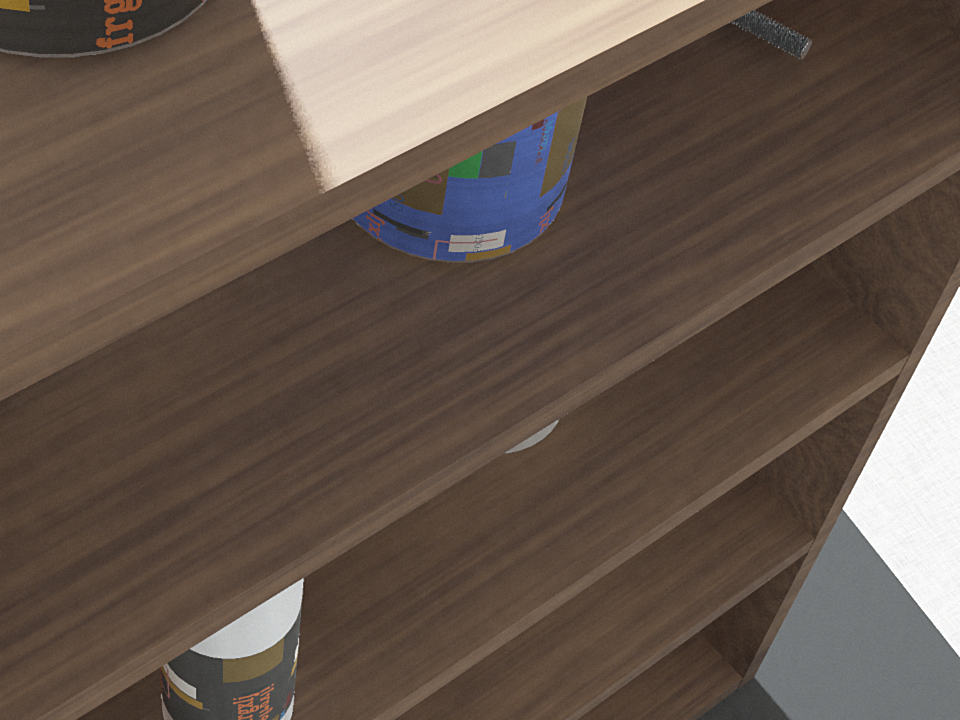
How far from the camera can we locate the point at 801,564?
2.852 feet

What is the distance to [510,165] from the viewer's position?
1.670 feet

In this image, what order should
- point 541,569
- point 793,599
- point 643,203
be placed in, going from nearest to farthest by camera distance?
point 643,203 → point 541,569 → point 793,599

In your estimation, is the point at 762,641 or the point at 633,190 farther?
the point at 762,641

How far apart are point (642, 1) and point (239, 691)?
0.850ft

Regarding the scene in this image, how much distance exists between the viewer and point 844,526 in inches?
41.24

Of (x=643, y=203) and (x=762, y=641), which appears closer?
(x=643, y=203)

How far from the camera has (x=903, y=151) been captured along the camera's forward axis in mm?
597

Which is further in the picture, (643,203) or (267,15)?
(643,203)

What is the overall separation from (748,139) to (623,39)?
20.0 cm

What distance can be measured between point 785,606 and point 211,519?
49.1 centimetres

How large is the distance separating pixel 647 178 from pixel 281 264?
123mm

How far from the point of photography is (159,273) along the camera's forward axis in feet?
1.130

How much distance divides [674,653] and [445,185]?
0.515 meters

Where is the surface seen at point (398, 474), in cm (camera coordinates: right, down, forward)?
(-2.3, 3.2, 49.7)

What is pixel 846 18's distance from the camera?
2.078ft

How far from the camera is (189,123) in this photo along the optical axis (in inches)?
14.51

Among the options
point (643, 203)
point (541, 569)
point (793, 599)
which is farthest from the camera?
point (793, 599)

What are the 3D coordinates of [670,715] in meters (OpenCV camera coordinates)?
(0.100, 0.187, 0.947)

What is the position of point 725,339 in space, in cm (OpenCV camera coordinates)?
(9.9, -0.8, 72.8)

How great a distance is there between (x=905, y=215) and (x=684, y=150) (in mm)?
151

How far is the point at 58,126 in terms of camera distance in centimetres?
36.4

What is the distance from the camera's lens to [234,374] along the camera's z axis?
510 mm
